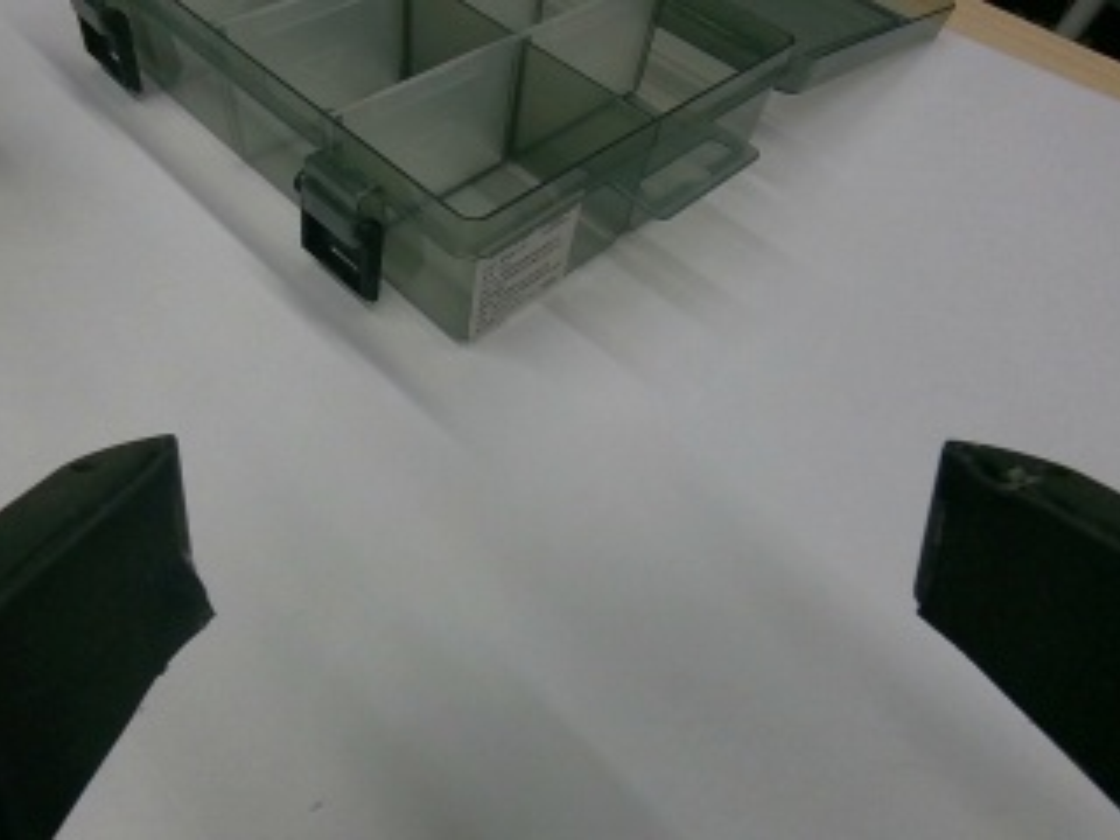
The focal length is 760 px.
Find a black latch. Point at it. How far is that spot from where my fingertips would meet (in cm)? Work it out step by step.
Where the fingertips would meet: at (548, 463), depth ≈ 11.2 cm
Black latch: at (344, 232), depth ≈ 18.0 cm
Forward = object depth - fingertip depth = 18.0 - 11.2 = 6.8 cm
Right of the fingertips ≈ -4.3 cm
Down from the fingertips ≈ -5.0 cm
Total distance = √(forward² + right² + down²) = √(6.8² + (-4.3)² + (-5.0)²) = 9.5 cm
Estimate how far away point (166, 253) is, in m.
0.204
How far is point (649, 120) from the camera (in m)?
0.186
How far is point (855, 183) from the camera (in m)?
0.247
